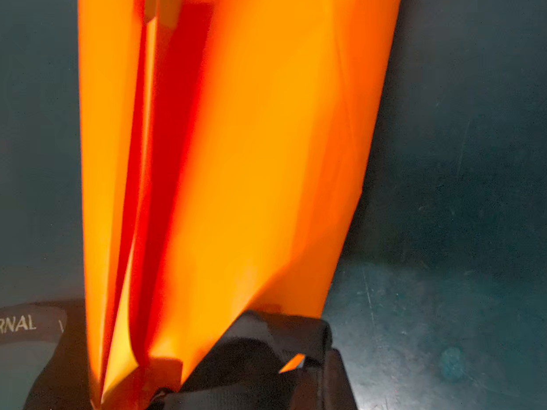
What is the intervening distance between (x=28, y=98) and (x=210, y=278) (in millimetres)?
252

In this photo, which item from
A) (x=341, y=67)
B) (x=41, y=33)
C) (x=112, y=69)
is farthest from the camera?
(x=41, y=33)

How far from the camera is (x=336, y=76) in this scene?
0.111m

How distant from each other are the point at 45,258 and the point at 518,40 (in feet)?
1.105

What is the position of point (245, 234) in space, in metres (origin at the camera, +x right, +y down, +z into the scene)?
(-0.010, 0.011, 0.117)

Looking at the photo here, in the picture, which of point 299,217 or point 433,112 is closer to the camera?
point 299,217

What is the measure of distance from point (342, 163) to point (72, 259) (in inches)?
8.52

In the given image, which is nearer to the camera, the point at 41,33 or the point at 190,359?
the point at 190,359

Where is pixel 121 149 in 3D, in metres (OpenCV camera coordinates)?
(-0.063, -0.022, 0.135)

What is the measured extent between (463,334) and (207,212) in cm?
13.4

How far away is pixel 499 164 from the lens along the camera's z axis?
0.440 feet

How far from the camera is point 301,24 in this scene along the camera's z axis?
4.23 inches

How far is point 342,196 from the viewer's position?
0.417 feet

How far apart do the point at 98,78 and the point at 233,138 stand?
0.066 m

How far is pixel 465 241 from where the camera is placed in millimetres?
138

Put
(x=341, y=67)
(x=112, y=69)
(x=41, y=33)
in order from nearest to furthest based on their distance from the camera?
(x=341, y=67)
(x=112, y=69)
(x=41, y=33)

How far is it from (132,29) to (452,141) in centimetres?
15.7

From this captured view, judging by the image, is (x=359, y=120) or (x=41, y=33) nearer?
(x=359, y=120)

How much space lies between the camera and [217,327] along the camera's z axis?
119 mm

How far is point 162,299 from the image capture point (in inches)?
5.15

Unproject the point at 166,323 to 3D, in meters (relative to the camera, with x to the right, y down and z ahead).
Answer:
(-0.042, 0.046, 0.130)

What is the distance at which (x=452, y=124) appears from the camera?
0.144 m

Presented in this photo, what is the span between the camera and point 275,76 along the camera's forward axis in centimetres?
11.1
